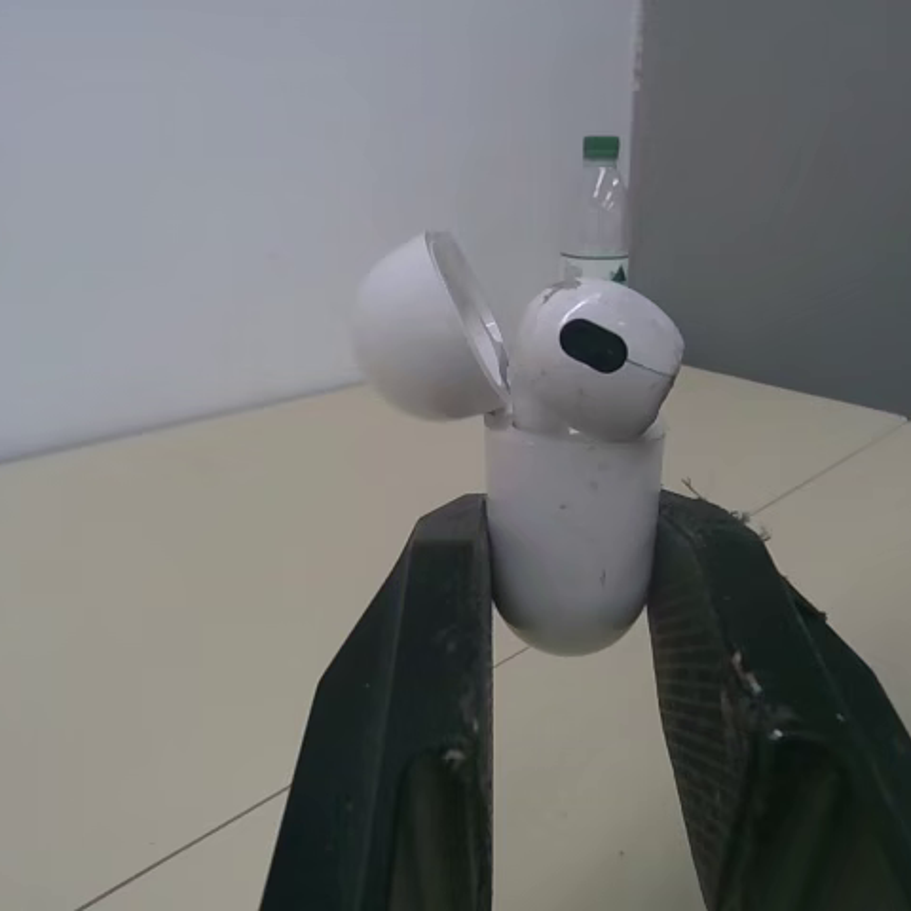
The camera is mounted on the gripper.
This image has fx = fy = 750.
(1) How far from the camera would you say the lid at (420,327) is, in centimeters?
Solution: Close to 7.7 centimeters.
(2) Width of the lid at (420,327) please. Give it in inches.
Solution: Around 0.6 inches, I'd say.
